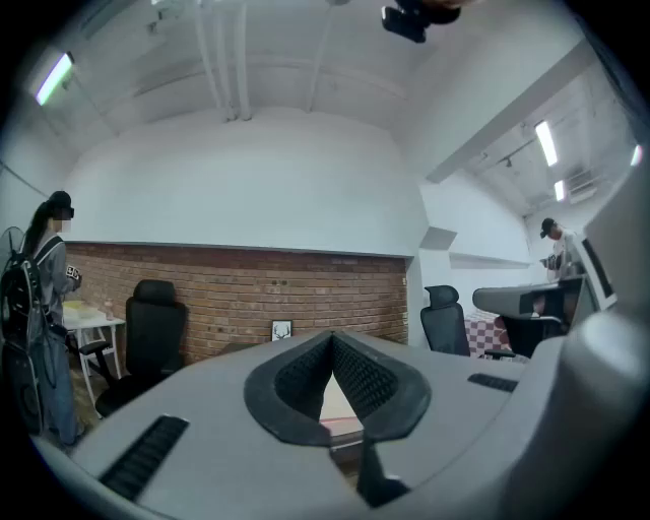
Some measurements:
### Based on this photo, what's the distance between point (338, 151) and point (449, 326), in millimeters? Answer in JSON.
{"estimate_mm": 1717}

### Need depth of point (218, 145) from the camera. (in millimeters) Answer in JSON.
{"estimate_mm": 1013}

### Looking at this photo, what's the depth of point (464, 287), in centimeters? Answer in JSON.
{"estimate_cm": 145.6}

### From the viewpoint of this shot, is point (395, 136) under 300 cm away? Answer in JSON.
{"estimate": true}

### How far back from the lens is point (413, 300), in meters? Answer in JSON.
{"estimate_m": 1.179}

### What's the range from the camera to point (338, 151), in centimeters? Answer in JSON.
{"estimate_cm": 126.4}

